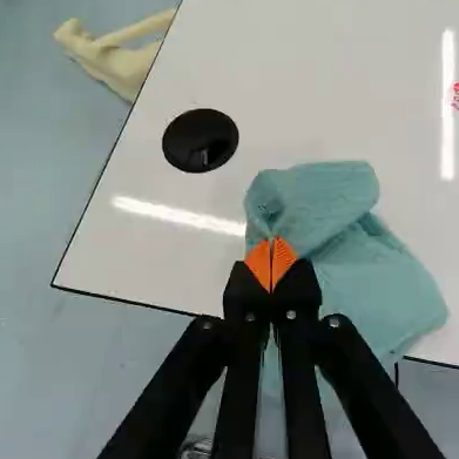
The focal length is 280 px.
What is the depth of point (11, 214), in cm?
108.0
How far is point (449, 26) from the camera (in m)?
0.393
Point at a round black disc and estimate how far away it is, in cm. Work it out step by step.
Pixel: (200, 141)
Edges: (162, 140), (238, 140)
Size in pixels = 238 − 162 = 76 px
True size ≈ 8.9 cm
Depth = focal length × true size / size in pixels = 280 × 8.9 / 76 = 32.8 cm
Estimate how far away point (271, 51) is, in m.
0.379
